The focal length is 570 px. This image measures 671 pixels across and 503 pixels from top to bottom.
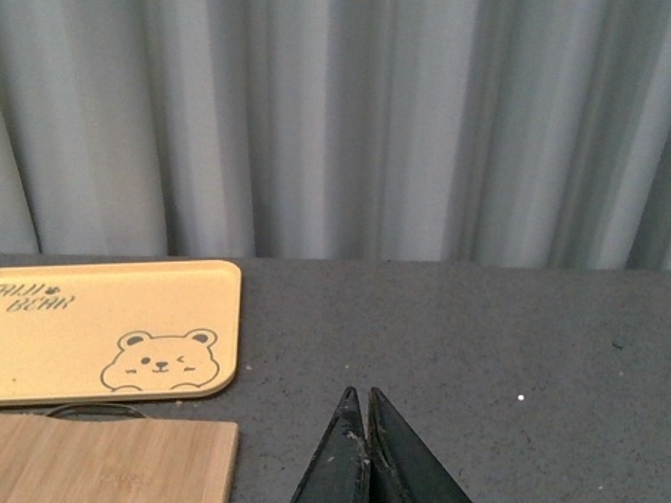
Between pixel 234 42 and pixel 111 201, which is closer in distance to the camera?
pixel 234 42

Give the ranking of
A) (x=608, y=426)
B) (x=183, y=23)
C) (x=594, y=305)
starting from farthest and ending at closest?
(x=594, y=305) → (x=183, y=23) → (x=608, y=426)

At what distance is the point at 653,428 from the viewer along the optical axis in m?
0.465

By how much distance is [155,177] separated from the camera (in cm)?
67.0

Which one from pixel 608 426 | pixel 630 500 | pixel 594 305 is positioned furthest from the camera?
pixel 594 305

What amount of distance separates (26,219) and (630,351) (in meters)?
0.685

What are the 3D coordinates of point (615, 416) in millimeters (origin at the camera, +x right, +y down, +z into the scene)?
(229, 135, 476)

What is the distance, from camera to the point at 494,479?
412 mm

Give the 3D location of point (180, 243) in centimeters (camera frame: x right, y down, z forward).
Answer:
(-19.7, -1.0, 71.7)

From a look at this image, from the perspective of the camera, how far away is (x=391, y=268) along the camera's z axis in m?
0.691

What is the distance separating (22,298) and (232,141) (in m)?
0.289

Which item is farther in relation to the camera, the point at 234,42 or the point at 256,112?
the point at 256,112

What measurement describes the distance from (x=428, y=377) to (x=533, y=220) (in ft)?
0.892

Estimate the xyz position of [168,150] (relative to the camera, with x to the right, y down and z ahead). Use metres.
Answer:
(-0.195, -0.118, 0.661)

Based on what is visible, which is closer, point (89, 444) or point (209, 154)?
point (89, 444)

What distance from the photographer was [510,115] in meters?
0.660

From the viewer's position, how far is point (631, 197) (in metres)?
0.663

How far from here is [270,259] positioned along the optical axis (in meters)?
0.705

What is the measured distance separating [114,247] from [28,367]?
218 millimetres

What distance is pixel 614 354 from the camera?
1.814 feet

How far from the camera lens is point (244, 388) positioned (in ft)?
1.601

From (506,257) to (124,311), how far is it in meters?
0.456

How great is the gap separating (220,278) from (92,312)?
145 mm
